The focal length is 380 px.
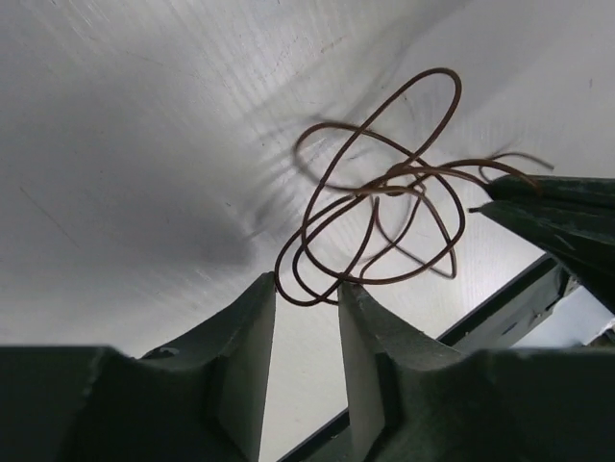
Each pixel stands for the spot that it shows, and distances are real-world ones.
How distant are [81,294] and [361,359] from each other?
8.9 centimetres

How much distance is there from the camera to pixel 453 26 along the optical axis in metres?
0.114

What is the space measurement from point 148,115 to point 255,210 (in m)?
0.046

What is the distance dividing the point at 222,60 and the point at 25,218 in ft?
0.204

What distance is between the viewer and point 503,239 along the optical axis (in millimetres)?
255

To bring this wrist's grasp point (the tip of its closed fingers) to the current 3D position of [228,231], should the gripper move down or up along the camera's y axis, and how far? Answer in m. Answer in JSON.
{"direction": "up", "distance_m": 0.019}

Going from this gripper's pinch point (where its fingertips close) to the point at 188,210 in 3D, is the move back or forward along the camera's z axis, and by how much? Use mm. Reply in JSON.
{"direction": "back", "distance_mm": 37}

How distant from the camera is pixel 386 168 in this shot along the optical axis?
147 mm

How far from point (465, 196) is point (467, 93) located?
0.230 ft

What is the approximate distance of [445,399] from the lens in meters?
0.038

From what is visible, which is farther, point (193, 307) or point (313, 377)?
point (313, 377)

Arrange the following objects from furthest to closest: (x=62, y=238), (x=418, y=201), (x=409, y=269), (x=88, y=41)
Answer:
(x=409, y=269) → (x=418, y=201) → (x=62, y=238) → (x=88, y=41)

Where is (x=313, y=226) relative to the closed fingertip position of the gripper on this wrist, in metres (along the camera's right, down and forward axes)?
(0.005, -0.021, 0.000)

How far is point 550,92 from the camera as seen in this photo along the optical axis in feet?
0.536

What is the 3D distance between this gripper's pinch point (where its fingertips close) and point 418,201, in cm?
7.1

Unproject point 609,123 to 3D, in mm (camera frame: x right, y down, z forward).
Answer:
(179, -66, 217)

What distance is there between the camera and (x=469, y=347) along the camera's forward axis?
369 mm

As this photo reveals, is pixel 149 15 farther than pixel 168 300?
No

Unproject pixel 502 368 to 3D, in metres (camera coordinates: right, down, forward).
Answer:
(0.017, 0.011, 0.031)

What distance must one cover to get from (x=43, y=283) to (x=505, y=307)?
36.5 cm

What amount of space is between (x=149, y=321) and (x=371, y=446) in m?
0.098

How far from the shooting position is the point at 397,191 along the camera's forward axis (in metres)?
0.163

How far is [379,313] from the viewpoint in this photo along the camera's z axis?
0.323 feet

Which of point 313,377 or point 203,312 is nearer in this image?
point 203,312

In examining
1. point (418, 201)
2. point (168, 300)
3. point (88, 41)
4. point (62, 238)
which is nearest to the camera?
point (88, 41)

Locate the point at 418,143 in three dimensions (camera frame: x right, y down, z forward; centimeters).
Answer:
(4.4, -3.6, 14.5)

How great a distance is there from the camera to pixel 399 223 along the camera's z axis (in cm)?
18.1
